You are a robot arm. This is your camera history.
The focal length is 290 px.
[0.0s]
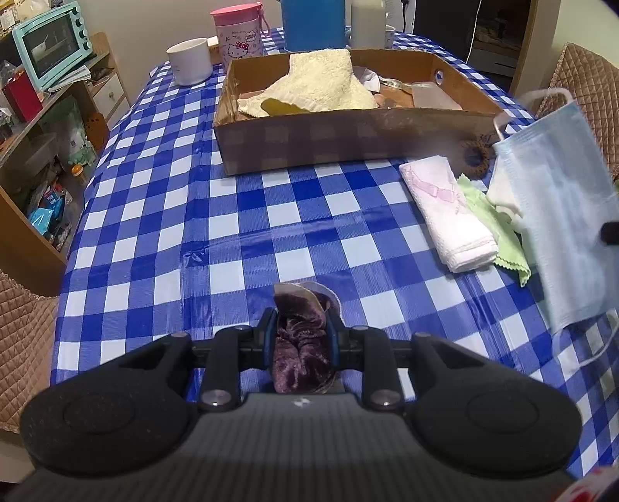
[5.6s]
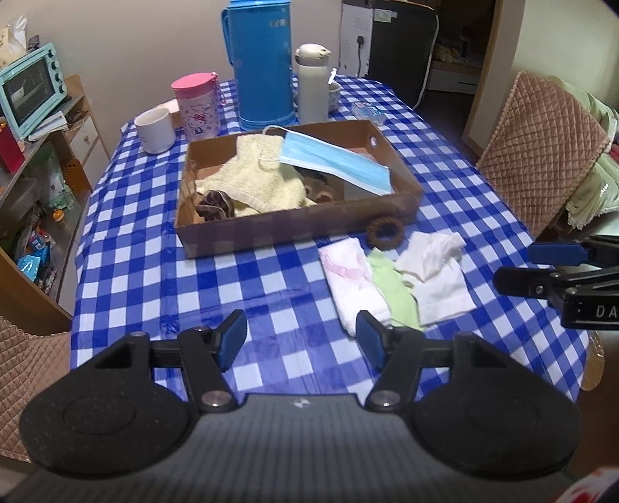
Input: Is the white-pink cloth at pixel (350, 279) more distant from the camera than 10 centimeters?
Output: yes
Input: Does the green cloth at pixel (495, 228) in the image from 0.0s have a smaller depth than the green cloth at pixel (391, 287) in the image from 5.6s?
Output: yes
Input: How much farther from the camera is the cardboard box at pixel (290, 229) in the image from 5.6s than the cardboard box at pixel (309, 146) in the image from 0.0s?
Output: 9.7 centimeters
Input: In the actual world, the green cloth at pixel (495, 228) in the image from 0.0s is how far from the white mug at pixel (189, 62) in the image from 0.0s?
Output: approx. 54.4 centimeters
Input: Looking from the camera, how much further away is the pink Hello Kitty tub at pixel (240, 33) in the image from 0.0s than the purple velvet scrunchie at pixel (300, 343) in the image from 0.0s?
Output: approx. 27.8 centimeters
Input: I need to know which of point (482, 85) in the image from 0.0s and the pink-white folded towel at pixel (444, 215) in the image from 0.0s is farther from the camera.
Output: point (482, 85) in the image from 0.0s
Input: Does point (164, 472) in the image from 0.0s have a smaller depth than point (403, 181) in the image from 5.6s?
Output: yes
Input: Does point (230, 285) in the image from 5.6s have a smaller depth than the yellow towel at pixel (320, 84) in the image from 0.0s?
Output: no
